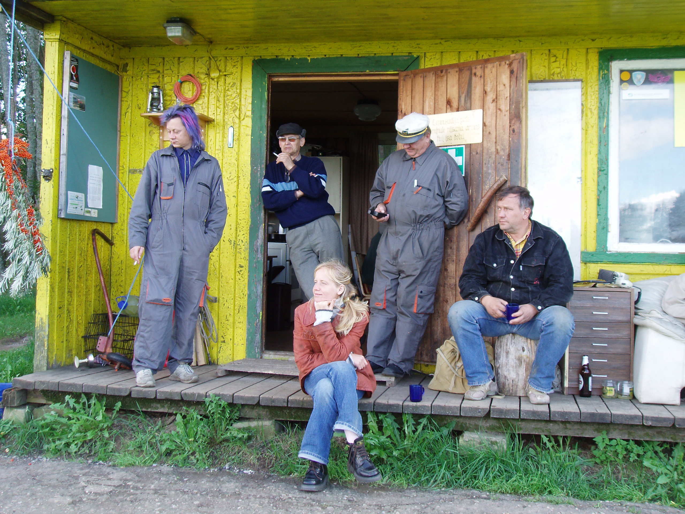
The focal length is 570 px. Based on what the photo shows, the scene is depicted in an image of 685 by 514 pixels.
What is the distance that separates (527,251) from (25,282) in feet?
10.5

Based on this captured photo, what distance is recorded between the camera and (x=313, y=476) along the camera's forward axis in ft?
9.01

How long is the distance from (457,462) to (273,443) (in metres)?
1.06

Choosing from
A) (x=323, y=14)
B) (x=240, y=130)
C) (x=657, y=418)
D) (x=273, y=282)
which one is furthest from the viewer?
(x=273, y=282)

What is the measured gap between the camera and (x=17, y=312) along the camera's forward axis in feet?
28.7

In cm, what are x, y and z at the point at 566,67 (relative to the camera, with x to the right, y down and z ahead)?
(164, -139, 415)

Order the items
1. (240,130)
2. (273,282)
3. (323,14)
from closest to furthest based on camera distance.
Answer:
(323,14), (240,130), (273,282)

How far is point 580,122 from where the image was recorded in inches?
163

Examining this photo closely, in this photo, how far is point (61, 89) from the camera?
4.14 m

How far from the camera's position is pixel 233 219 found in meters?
4.57

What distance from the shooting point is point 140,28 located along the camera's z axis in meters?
4.27

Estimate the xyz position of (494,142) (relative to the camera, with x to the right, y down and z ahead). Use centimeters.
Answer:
(106, -80, 394)

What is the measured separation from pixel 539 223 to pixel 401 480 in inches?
67.7

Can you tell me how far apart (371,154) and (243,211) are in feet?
13.3

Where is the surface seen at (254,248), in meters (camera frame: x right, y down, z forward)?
(-0.71, -0.07, 4.55)

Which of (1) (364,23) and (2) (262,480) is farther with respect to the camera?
(1) (364,23)

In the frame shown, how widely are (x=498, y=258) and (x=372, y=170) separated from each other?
4.97m

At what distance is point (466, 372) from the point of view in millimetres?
3295

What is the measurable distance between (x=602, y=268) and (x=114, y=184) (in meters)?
3.84

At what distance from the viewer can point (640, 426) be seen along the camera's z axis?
3053mm

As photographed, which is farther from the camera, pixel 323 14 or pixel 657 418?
pixel 323 14

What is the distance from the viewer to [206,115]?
15.0 ft

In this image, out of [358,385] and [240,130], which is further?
[240,130]
